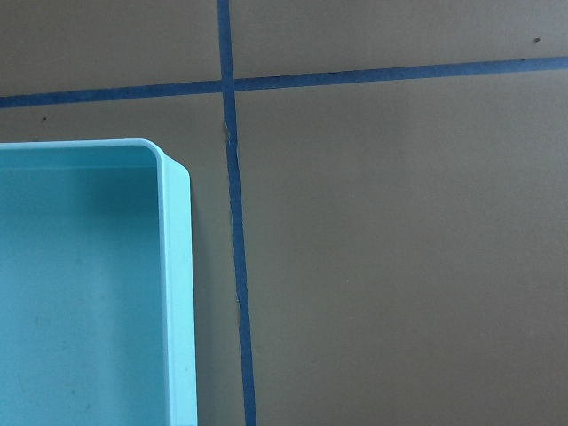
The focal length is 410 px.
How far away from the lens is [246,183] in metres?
0.354

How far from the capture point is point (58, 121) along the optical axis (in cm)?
35.4

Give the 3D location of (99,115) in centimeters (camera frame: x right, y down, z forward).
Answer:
(-16.0, -8.3, 35.3)

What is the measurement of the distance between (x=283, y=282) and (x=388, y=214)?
10.8cm

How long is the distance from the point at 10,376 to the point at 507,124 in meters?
0.485

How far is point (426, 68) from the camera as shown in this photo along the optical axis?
34.7 centimetres

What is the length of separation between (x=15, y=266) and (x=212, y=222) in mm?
177

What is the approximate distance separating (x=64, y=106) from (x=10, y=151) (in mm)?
105

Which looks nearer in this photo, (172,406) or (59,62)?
(172,406)

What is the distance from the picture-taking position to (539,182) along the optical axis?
1.148ft

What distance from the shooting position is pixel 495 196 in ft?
1.153

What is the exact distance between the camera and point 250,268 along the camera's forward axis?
1.174 ft

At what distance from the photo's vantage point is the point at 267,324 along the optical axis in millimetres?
360

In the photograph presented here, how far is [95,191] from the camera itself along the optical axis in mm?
353

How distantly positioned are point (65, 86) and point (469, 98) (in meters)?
0.346

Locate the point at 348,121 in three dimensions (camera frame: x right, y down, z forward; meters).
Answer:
(0.054, -0.077, 0.350)

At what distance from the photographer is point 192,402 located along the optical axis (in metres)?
0.334

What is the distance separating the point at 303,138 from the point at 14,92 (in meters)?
0.253

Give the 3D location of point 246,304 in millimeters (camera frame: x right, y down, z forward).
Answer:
(-34, 82, 359)

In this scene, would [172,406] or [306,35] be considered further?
[306,35]

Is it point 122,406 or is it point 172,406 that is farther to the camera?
point 122,406
